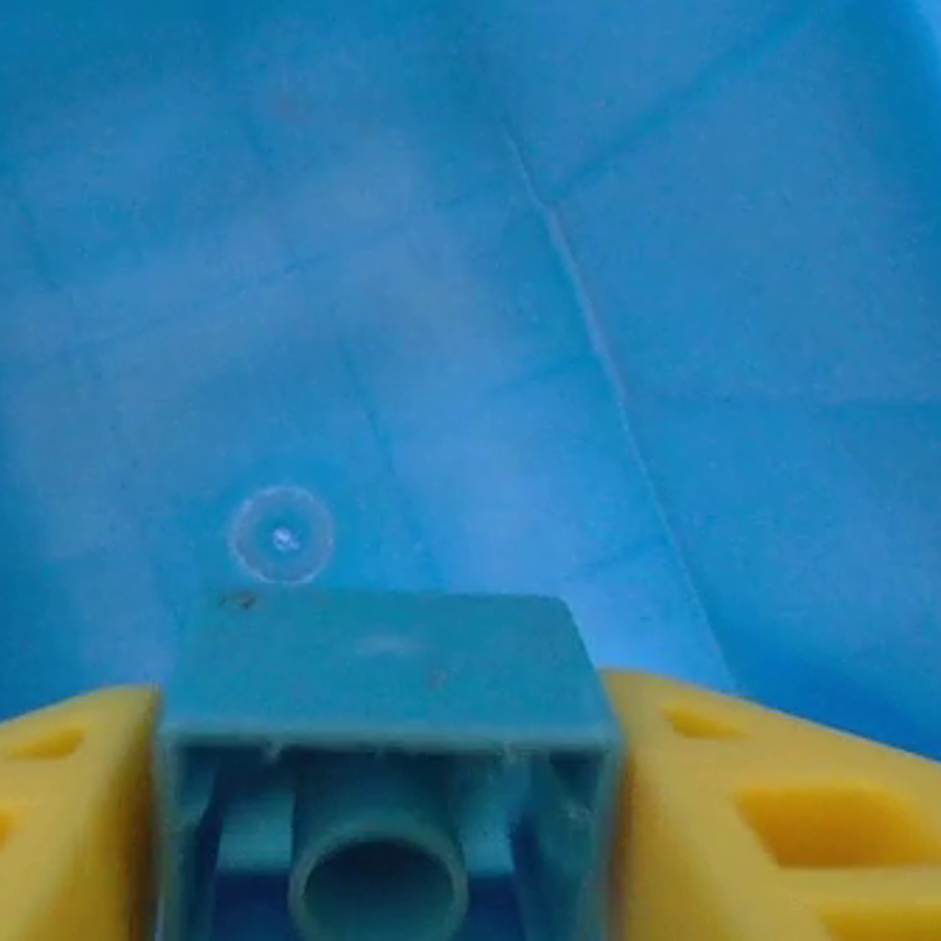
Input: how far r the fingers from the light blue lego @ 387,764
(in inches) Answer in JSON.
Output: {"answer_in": 0.6}
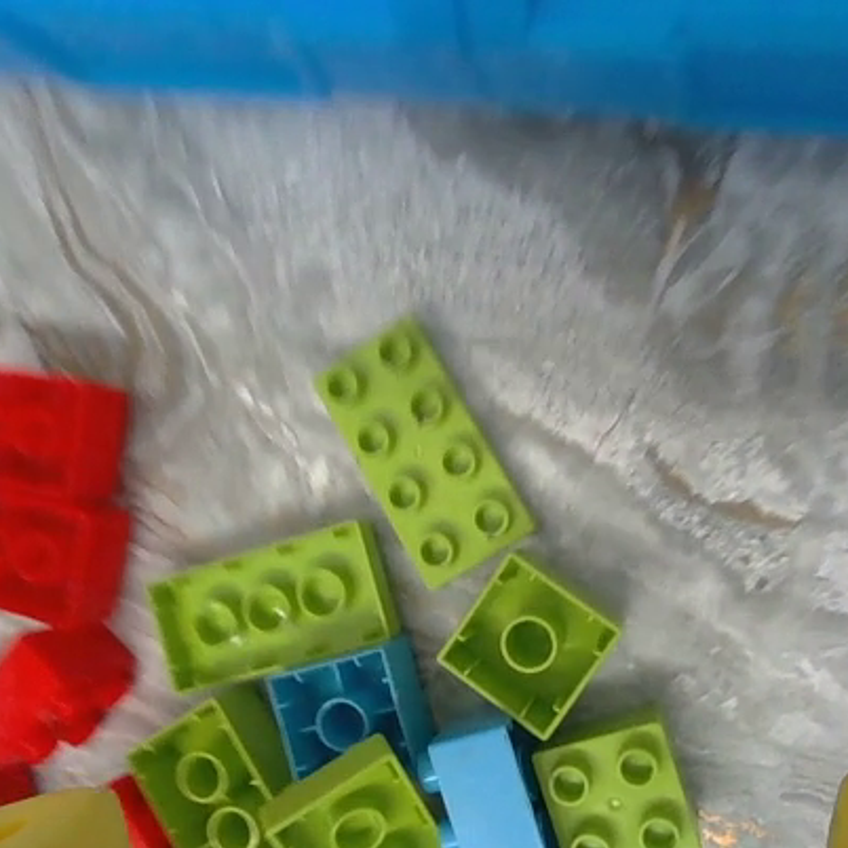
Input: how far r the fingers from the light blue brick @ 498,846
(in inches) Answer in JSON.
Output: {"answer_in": 3.9}
